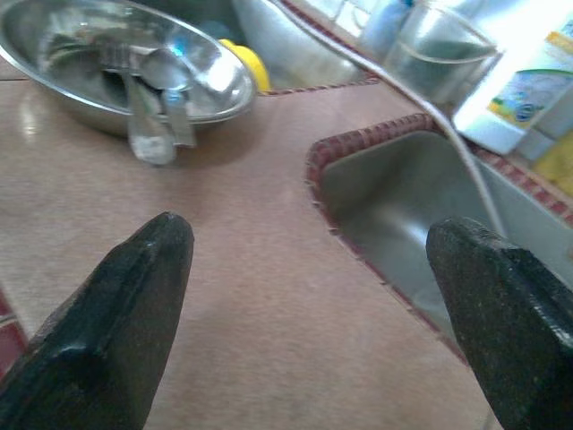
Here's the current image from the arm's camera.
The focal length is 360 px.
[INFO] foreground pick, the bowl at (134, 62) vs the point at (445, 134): The bowl at (134, 62)
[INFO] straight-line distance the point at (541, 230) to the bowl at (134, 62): 0.45 m
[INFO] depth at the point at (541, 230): 0.41 m
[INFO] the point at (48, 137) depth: 0.17 m
